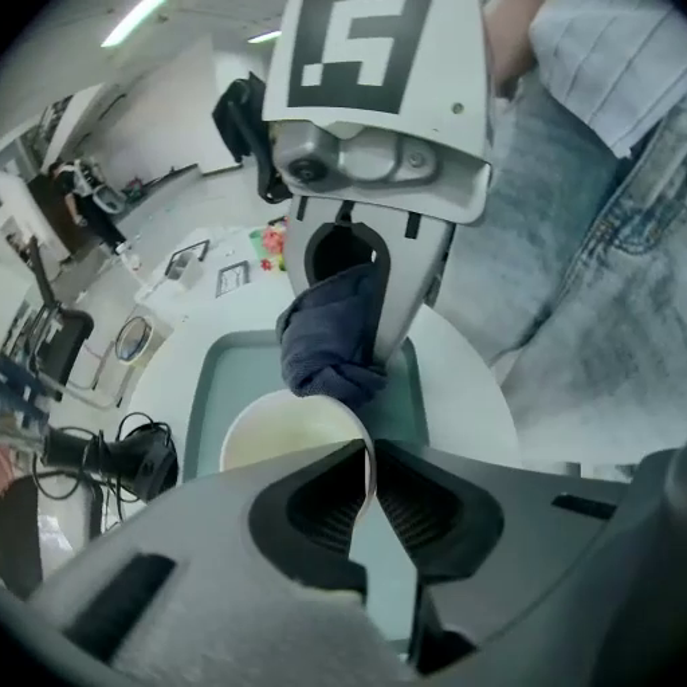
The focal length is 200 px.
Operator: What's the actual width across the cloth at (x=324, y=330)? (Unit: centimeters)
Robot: It measures about 5.5 cm.
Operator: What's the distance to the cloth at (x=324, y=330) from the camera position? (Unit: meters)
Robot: 0.113 m, roughly.
